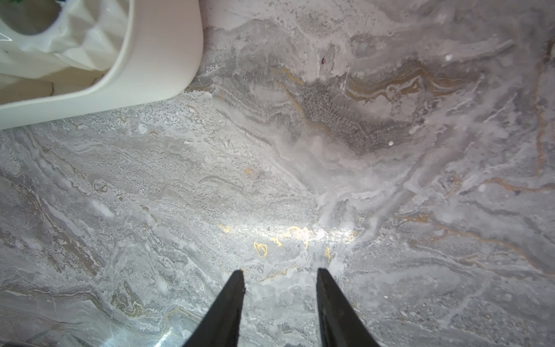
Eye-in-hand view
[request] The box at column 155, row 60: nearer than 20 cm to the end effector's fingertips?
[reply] Yes.
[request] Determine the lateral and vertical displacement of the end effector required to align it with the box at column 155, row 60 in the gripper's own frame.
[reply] 7.6 cm left and 9.1 cm up.
